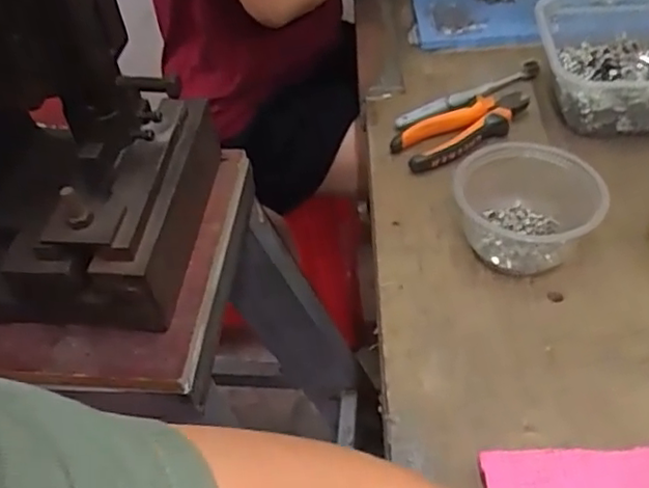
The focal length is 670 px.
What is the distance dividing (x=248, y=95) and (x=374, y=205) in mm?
378

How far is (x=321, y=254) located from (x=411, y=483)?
4.068 ft

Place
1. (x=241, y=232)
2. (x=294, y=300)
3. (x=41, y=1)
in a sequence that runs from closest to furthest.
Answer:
(x=41, y=1) → (x=241, y=232) → (x=294, y=300)

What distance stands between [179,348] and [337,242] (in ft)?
3.48

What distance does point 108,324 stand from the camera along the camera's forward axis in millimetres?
575

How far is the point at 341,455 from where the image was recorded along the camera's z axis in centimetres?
34.6

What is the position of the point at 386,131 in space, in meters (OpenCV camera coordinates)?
(0.063, -0.114, 0.679)

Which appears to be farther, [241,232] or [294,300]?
[294,300]

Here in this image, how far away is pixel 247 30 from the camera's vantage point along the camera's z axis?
968 mm

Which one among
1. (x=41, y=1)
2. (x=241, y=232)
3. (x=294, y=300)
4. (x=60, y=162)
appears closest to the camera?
(x=41, y=1)

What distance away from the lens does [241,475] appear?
0.32 metres

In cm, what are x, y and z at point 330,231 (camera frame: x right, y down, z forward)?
(1.4, -3.1, 161.1)

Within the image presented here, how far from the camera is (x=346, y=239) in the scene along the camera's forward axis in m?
1.62

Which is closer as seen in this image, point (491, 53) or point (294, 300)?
point (491, 53)

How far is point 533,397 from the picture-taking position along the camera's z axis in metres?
0.47

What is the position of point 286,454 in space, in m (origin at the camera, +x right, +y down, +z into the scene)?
(-0.019, 0.106, 0.336)

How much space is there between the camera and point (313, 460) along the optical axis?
1.109 ft

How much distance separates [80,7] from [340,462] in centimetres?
33.4

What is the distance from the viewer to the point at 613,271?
1.785 ft

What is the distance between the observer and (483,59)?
772 mm

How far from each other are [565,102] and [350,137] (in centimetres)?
31.9

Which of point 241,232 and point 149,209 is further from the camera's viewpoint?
point 241,232

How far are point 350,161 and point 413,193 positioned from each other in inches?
12.98
